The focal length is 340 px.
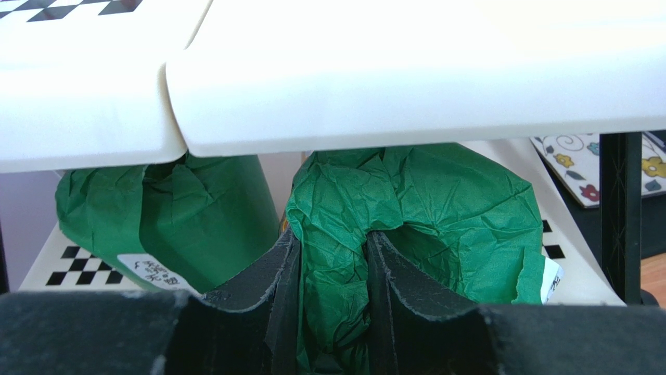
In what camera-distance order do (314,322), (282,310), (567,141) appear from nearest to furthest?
1. (282,310)
2. (314,322)
3. (567,141)

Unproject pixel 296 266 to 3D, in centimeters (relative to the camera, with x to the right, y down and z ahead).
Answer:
(-1.3, 2.4, 10.5)

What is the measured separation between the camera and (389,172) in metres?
0.126

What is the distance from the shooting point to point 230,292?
76 mm

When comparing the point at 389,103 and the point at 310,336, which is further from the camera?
the point at 310,336

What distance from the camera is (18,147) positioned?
0.087 m

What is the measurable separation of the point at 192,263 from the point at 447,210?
140mm

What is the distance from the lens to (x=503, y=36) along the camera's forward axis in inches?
3.11

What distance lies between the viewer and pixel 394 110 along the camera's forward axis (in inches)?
3.21

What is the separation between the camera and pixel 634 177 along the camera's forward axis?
232 mm

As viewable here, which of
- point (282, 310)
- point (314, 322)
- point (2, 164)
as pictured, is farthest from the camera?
point (314, 322)

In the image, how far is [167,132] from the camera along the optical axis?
85 millimetres

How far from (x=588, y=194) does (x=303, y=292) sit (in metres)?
0.617

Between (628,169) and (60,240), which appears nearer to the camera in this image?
(628,169)

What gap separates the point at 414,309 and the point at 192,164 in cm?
16.2

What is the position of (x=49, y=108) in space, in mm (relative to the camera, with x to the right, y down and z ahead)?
(-71, -20, 82)

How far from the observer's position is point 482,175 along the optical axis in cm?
12.9

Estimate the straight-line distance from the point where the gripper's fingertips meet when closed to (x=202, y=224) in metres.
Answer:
0.076

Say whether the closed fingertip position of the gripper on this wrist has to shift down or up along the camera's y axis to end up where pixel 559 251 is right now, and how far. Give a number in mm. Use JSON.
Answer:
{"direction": "down", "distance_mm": 30}

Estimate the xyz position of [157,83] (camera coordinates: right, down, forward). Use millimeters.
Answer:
(-43, -26, 80)

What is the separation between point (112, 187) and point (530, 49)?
0.180m

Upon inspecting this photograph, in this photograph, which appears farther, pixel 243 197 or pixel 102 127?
pixel 243 197

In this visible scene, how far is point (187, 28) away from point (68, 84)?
0.034m

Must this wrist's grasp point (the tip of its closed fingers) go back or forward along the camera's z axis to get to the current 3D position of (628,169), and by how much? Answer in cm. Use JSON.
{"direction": "forward", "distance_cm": 8.3}

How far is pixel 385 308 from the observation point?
0.080 meters

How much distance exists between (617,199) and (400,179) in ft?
0.694

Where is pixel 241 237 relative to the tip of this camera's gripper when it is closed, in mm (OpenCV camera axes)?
(-58, 10, 57)
